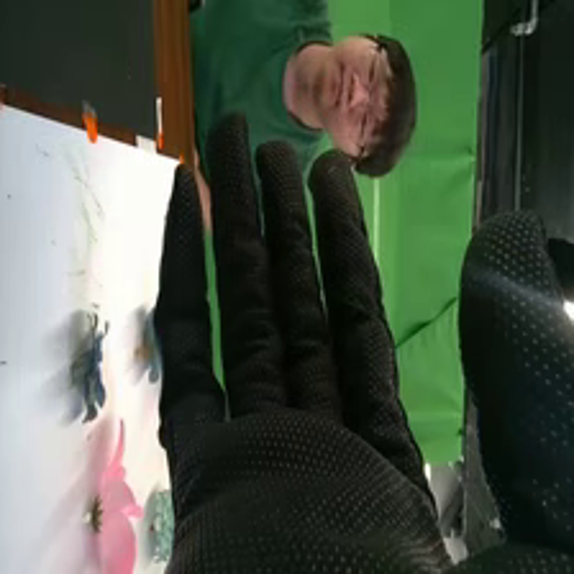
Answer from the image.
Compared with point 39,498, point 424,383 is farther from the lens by 1.235 m.
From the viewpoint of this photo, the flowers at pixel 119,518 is 0.236 m away.
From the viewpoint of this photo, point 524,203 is 2.388 m away.
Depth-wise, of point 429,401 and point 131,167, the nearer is point 131,167.
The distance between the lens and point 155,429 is 0.342 m.
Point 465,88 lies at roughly 1.310 m from the camera.
